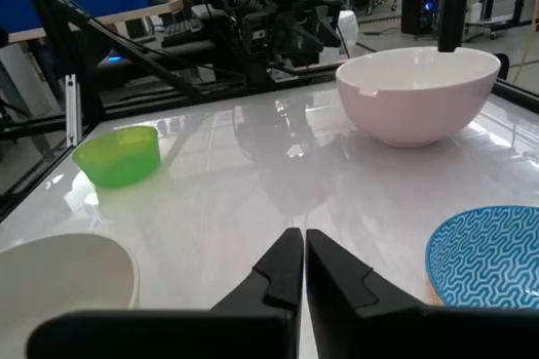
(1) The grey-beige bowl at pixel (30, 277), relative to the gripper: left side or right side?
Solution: left
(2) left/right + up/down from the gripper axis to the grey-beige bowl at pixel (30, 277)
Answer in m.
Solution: 0.200 m left, then 0.106 m down
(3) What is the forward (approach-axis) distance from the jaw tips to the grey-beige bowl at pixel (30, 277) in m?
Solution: 0.126 m
